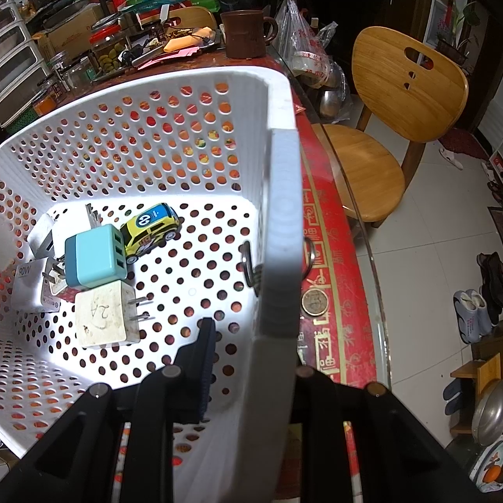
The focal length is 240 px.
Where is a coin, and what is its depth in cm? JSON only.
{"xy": [314, 299], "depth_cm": 18.0}
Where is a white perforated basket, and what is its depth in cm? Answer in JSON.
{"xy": [208, 142], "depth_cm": 16.3}
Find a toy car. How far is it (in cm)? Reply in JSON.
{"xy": [158, 223], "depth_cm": 18.2}
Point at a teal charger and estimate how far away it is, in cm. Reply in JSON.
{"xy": [93, 253], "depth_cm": 15.6}
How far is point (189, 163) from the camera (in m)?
0.186
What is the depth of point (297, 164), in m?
0.072
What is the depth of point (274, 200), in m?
0.068
